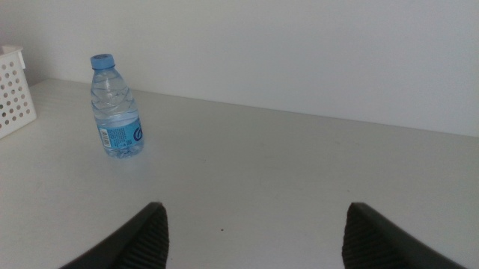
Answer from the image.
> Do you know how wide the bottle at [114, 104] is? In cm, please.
It's about 6.4 centimetres across.
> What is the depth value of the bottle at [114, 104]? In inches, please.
Estimated at 20.4 inches.
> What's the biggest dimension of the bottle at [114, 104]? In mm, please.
It measures roughly 168 millimetres.
